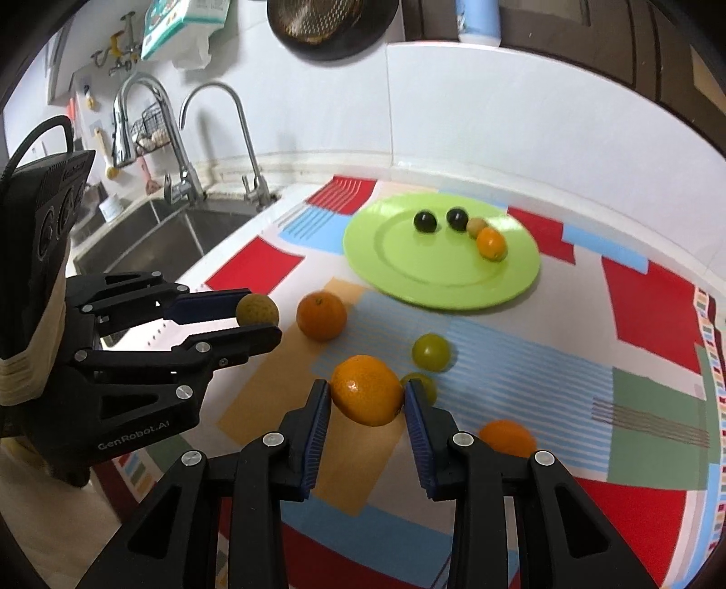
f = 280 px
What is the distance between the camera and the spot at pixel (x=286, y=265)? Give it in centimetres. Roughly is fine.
31
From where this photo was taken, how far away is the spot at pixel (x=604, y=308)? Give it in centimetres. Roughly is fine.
22
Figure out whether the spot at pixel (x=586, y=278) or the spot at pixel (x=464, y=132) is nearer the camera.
spot at pixel (x=586, y=278)
